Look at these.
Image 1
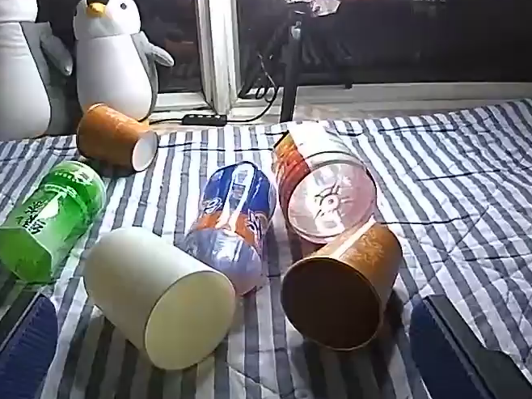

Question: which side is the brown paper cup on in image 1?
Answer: left

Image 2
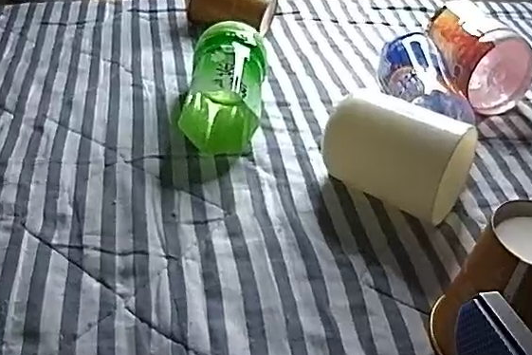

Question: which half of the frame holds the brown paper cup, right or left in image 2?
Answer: right

